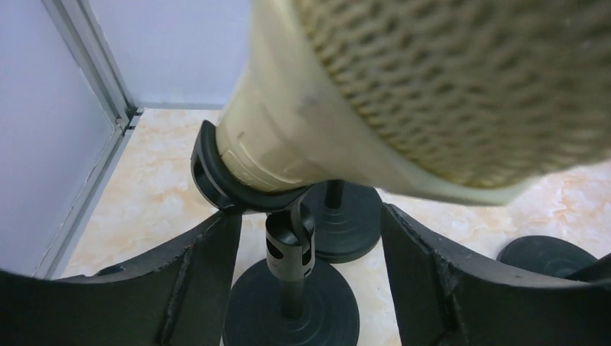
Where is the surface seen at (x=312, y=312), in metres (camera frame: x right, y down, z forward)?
(0.001, 0.113, 0.251)

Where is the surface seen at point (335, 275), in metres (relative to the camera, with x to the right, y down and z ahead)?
(0.022, 0.091, 0.277)

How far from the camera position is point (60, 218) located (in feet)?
1.128

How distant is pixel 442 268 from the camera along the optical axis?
0.084 metres

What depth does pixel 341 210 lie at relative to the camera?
32.0cm

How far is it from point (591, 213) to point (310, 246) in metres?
0.387

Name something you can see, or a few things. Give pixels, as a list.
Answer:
- cream microphone [375, 87]

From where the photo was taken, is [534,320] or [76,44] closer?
[534,320]

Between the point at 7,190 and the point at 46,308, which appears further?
the point at 7,190

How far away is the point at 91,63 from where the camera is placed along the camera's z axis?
15.14 inches

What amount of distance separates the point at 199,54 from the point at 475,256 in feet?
1.367

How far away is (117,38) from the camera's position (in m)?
0.388

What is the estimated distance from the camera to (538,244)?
30.0cm

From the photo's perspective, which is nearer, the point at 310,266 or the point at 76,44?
the point at 310,266

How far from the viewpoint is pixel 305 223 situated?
0.135 m

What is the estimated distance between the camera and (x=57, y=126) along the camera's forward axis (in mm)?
346

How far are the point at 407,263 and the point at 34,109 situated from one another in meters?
0.390

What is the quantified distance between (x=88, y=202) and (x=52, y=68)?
152 mm
